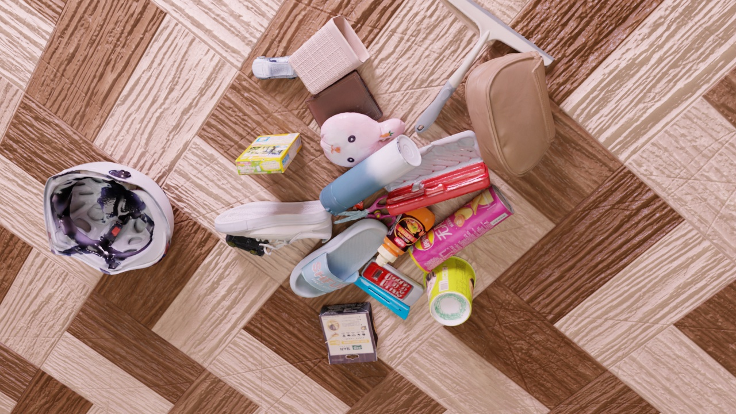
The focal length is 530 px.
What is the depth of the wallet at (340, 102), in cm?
99.7
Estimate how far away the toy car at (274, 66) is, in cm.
98.4
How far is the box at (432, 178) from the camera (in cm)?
98.8
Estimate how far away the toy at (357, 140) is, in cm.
98.5
